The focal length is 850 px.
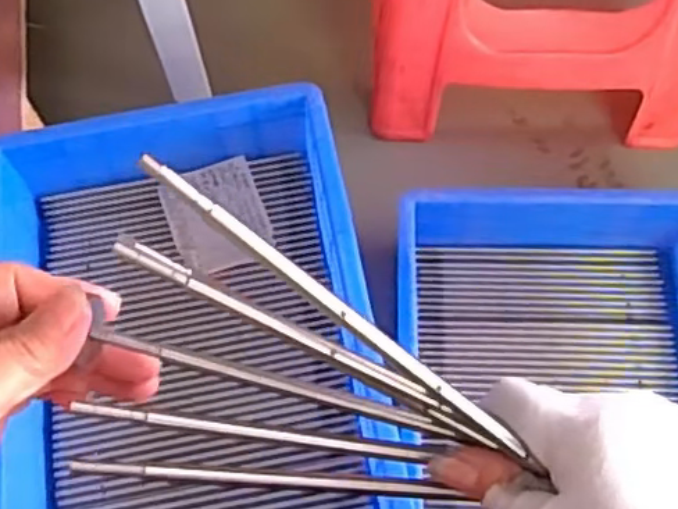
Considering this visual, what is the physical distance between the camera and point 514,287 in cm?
88.2

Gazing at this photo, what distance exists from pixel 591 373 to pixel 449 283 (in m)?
0.164

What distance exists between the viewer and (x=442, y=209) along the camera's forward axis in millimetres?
824

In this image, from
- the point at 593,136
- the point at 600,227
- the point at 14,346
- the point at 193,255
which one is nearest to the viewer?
the point at 14,346

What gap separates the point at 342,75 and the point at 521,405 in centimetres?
72.2

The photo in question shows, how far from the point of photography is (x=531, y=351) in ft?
2.831

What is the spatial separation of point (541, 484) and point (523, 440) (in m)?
0.018

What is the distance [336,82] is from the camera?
997 mm

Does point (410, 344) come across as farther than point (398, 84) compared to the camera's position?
No

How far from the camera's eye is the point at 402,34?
84.2 cm

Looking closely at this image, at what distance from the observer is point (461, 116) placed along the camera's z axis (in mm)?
987

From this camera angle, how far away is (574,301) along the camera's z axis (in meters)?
0.873

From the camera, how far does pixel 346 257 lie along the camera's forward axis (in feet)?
2.285

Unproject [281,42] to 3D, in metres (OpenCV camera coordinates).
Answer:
(-0.069, -0.253, 1.011)

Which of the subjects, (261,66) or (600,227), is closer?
(600,227)

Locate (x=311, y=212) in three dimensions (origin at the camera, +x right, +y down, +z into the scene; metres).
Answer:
(-0.026, -0.040, 0.799)

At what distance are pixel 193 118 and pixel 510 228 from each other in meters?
0.323

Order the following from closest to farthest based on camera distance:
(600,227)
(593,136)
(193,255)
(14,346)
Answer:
(14,346)
(193,255)
(600,227)
(593,136)

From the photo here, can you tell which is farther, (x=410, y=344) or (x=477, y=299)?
(x=477, y=299)

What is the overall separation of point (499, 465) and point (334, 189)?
0.411 m

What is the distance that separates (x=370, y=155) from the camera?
3.200ft

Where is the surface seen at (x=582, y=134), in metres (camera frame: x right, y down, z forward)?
(0.274, -0.136, 0.968)

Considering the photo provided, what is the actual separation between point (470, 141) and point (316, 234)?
0.900ft
